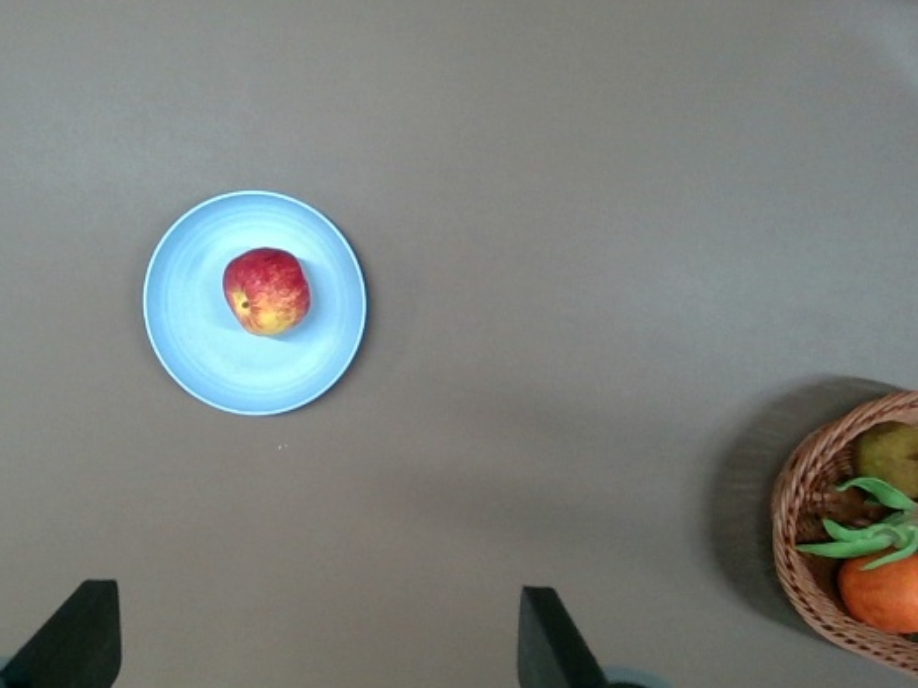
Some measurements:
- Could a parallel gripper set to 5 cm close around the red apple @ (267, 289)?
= no
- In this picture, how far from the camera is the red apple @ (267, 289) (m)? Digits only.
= 0.550
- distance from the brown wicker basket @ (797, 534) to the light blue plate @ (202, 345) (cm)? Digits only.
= 56.6
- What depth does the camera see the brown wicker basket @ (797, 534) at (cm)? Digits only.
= 60.6
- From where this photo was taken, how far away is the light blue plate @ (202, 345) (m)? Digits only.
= 0.625
